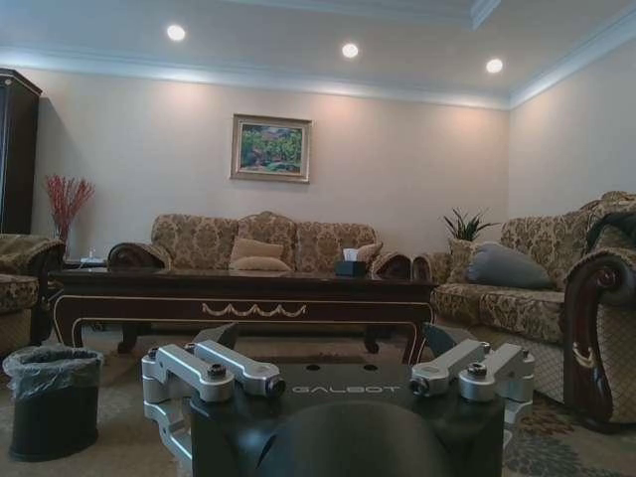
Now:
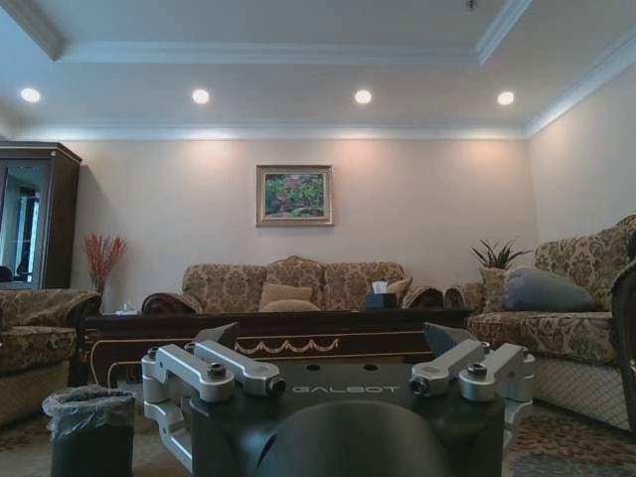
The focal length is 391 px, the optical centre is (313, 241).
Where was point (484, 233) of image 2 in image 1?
[456, 202]
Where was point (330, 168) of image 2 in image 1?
[310, 123]
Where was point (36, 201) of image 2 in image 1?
out of view
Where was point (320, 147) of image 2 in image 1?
[301, 100]
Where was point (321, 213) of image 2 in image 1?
[297, 169]
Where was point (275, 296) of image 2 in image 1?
[246, 252]
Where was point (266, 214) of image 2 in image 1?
[241, 166]
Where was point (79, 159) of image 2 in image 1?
[39, 90]
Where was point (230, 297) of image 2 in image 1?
[200, 250]
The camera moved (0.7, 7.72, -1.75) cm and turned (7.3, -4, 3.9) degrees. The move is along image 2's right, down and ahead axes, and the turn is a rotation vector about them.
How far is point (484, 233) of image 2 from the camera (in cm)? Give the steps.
Match in image 1: (456, 202)
Lens distortion: small
Without the rotation = (456, 202) rotated by (-7.3, 4, -3.9) degrees = (485, 241)
Disparity in y = 241 − 233 = 8 px, too small to triangulate
Depth by eye ≈ 412.9 cm
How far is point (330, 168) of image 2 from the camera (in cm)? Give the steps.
Match in image 1: (310, 123)
Lens distortion: small
Without the rotation = (310, 123) rotated by (-7.3, 4, -3.9) degrees = (331, 175)
Disparity in y = 175 − 168 = 7 px, too small to triangulate
Depth by eye ≈ 413.7 cm
